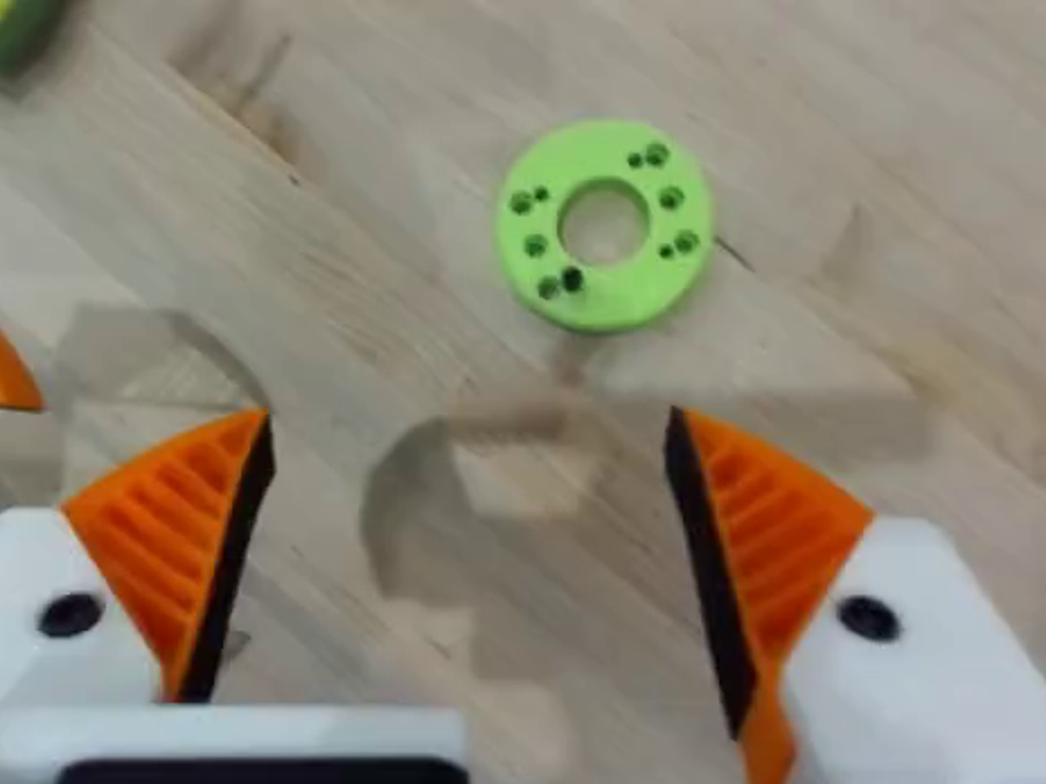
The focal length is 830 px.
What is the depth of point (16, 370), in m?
0.221
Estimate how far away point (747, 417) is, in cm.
35.1
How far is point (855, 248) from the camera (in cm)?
34.9
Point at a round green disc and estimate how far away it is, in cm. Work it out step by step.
Pixel: (591, 156)
Edges: (497, 226), (711, 226)
Size in pixels = 711 - 497 = 214 px
Physical size ≈ 8.8 cm
Depth = focal length · physical size / size in pixels = 830 · 8.8 / 214 = 34.1 cm
